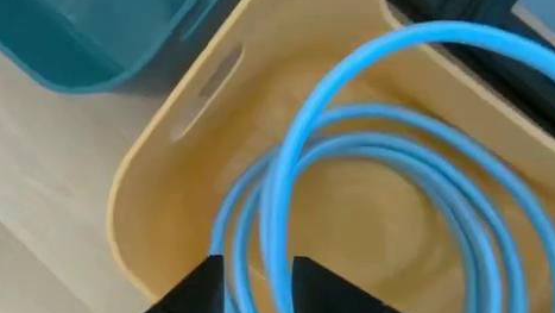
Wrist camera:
For alignment with the light blue coil, the direction of travel is right.
For alignment with the bin at <367, 226>, the direction of travel is right.
The bin at <367, 226> lies ahead of the gripper tips, along the gripper axis, by 4 inches.
